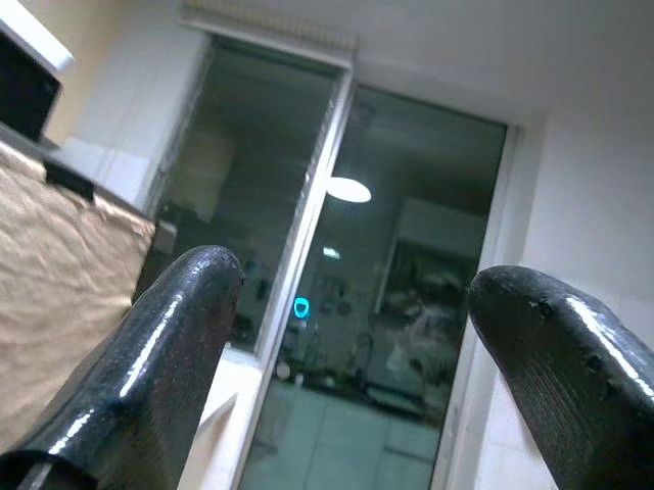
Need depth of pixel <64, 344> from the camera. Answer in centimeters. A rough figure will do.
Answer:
39 centimeters
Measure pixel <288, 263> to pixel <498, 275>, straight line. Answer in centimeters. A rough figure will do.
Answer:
108 centimeters
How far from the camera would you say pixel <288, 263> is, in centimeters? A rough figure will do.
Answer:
116 centimeters
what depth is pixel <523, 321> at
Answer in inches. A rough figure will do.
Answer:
3 inches
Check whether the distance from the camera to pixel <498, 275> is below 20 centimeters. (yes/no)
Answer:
yes
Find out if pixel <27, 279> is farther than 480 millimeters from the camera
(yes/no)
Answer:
no
